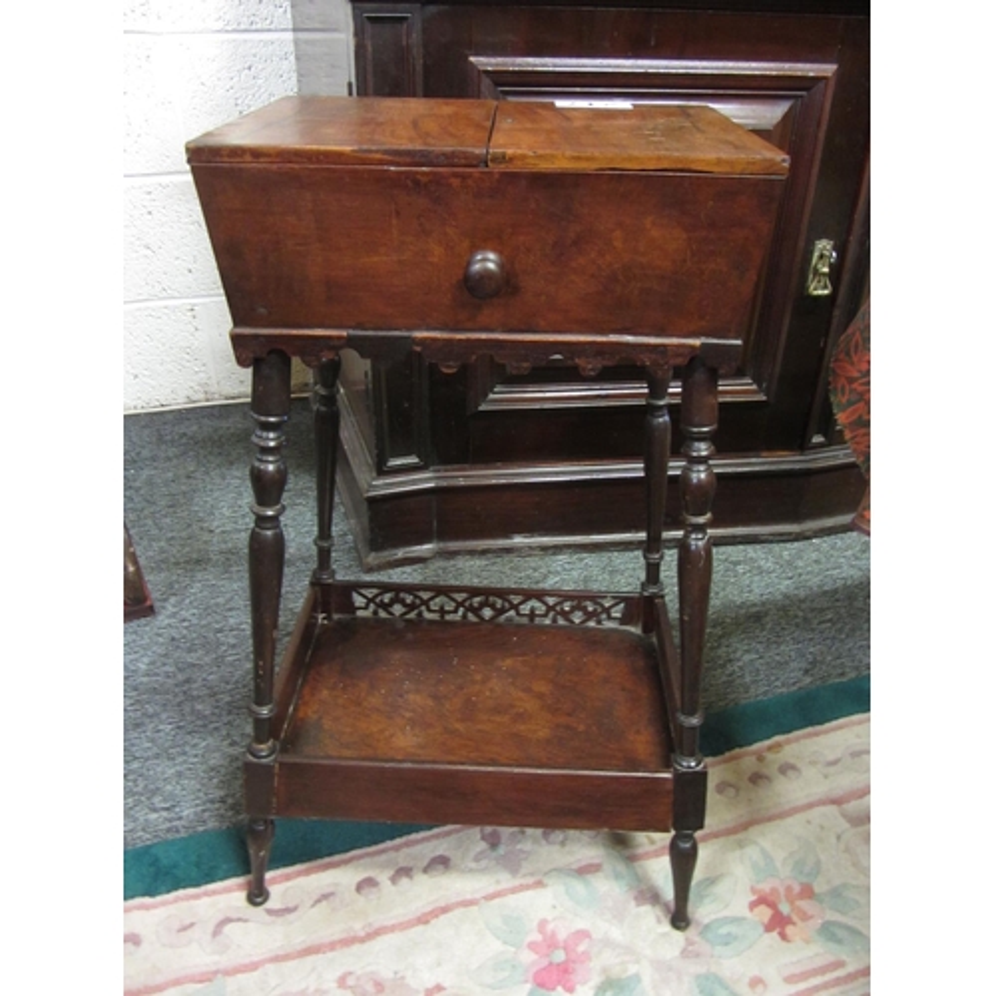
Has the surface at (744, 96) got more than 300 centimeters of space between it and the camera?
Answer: No.
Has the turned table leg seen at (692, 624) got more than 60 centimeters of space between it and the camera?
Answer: Yes.
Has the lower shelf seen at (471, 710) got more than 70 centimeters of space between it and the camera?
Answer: Yes.
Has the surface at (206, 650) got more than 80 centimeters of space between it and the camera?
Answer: Yes.
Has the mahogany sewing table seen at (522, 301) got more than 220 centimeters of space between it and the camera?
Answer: No.
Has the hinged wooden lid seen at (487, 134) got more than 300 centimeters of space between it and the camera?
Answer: No.
